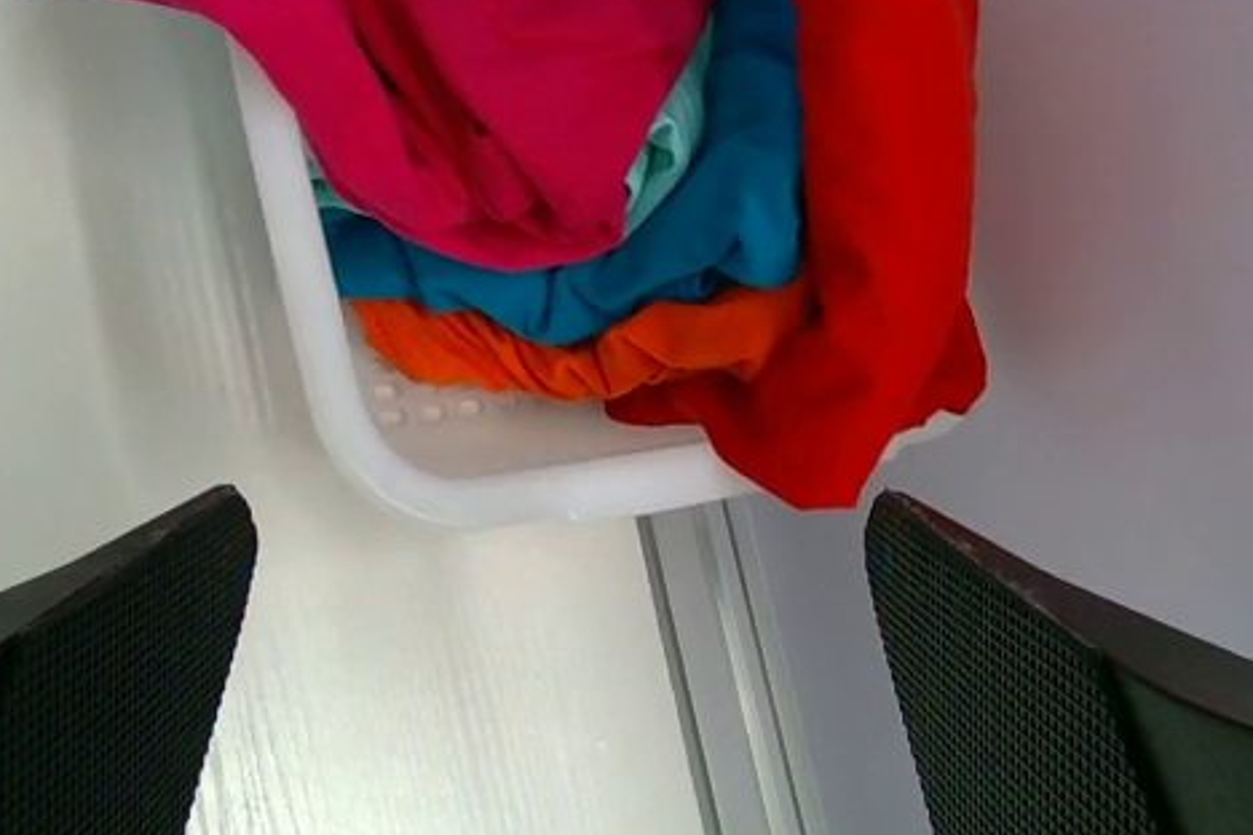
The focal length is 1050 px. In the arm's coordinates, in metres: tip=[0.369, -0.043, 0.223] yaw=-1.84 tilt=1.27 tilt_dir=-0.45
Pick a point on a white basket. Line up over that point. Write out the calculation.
White basket: at (475, 442)
Spot straight below the gripper: (225, 648)
Gap right in the image: about 0.078 m
Gap up in the image: about 0.077 m
Image right, in the arm's axes = (cos(yaw), sin(yaw)) = (cos(-1.84), sin(-1.84)) = (-0.266, -0.964)
Image up, in the arm's axes = (-sin(yaw), cos(yaw)) = (0.964, -0.266)
Move = gap right * image right + gap up * image up = 0.078 * (-0.266, -0.964) + 0.077 * (0.964, -0.266) = (0.053, -0.096) m
Goal = tip + move = (0.369, -0.043) + (0.053, -0.096) = (0.422, -0.139) m
Distance to move = sqrt(0.053^2 + (-0.096)^2) = 0.110 m
Lined up before the move (within 0.02 m)? 0.110 >= 0.02, so no
